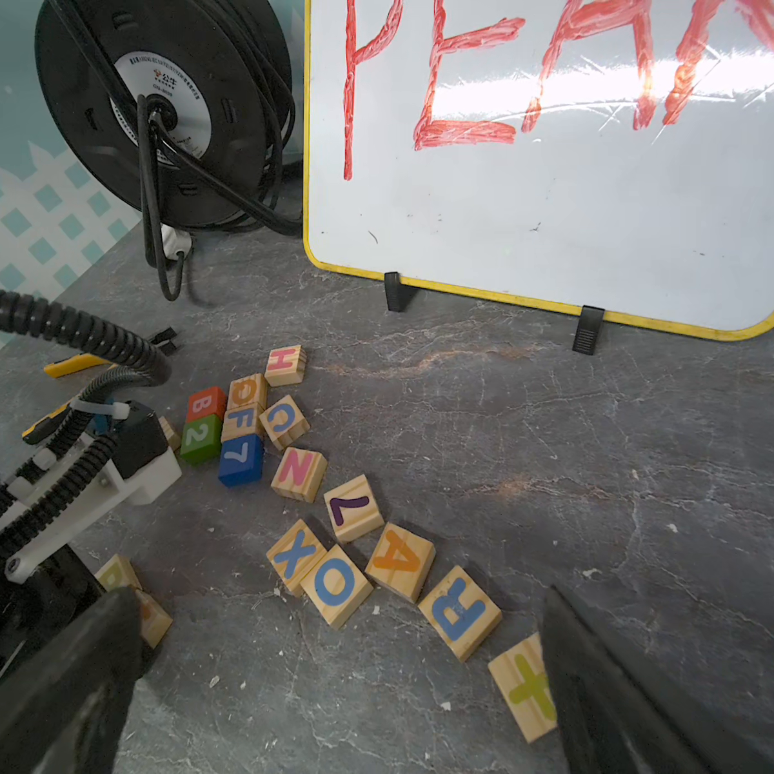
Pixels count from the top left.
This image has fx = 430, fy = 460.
1. In this image, is the cube at (335, 584) narrower than 1 cm? (Y/N)
N
2. Which object, the cube at (335, 584) or the yellow plus at (533, 689), has more distance to the camera?
the cube
3. Which one is closer to the lens, the block at (464, 616) or the whiteboard at (610, 191), in this image?
the block
